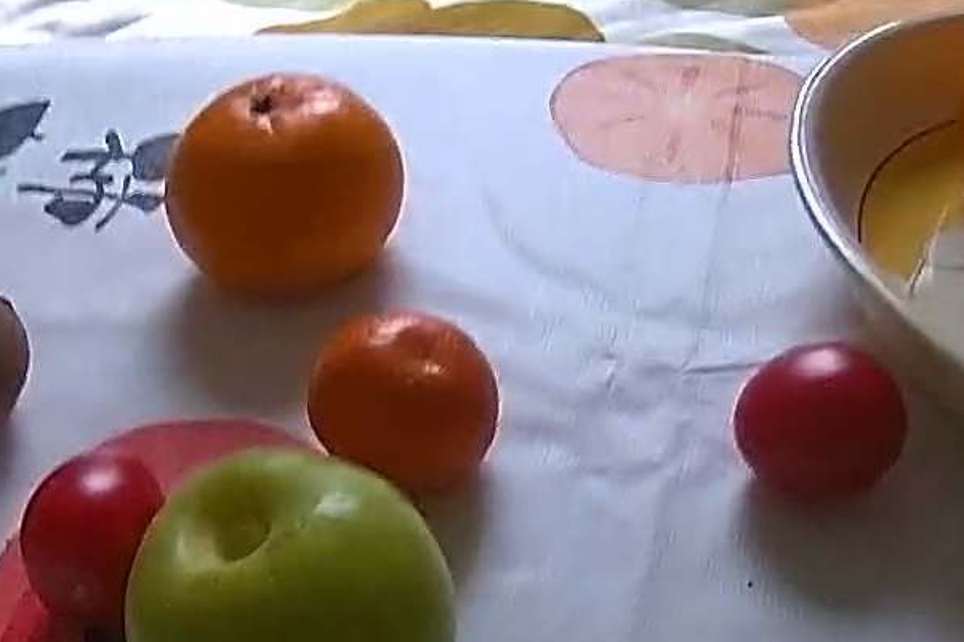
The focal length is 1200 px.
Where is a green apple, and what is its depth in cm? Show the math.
Location: (293, 605)
Edge pixels: (127, 615), (453, 615)
Size in pixels = 453 - 127 = 326 px
Actual size ~ 5.0 cm
Distance = focal length * actual size / size in pixels = 1200 * 5.0 / 326 = 18.4 cm
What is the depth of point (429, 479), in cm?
23.2
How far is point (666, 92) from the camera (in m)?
0.349
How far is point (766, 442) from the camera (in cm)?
22.5
